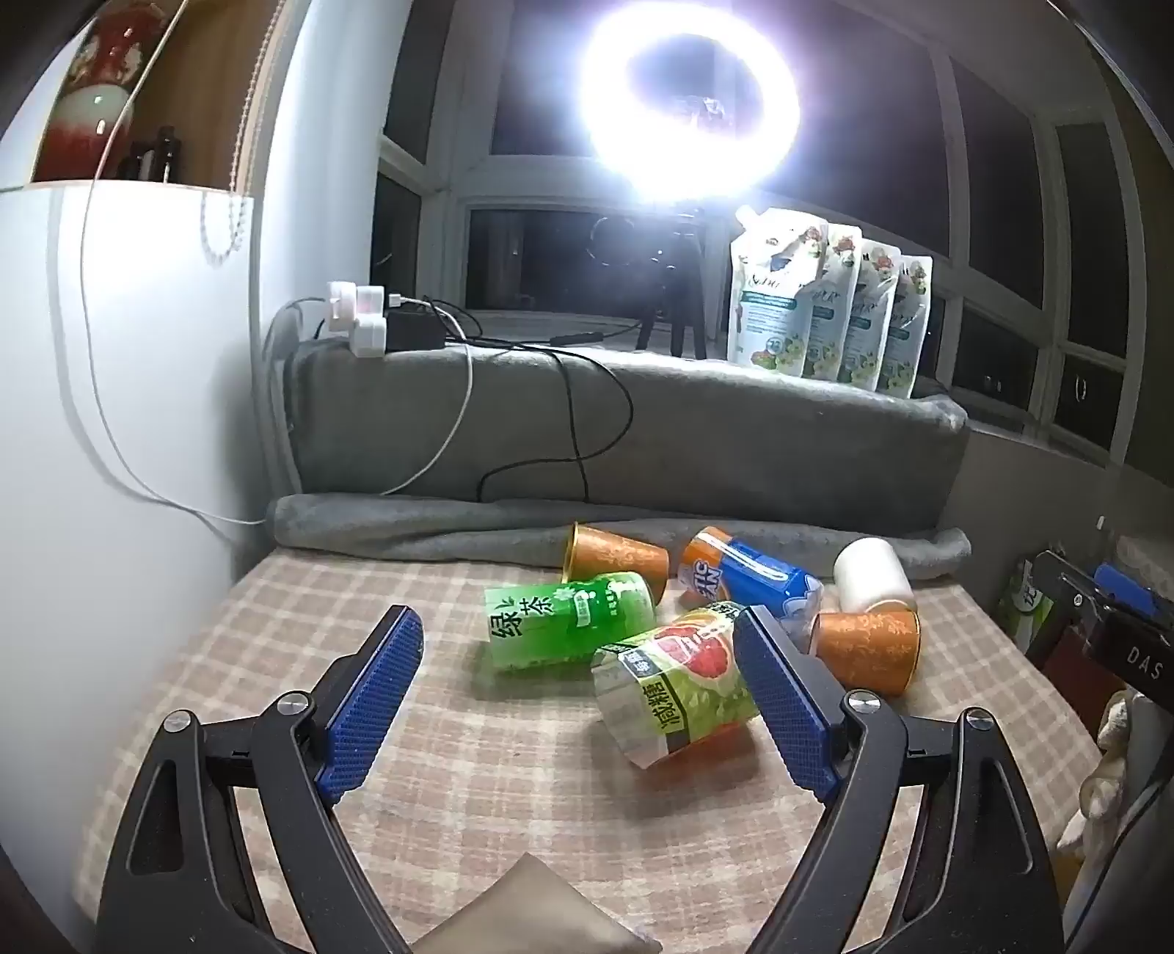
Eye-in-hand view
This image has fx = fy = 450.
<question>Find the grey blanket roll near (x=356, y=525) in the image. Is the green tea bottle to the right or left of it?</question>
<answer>right</answer>
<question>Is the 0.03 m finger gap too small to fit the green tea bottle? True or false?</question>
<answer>true</answer>
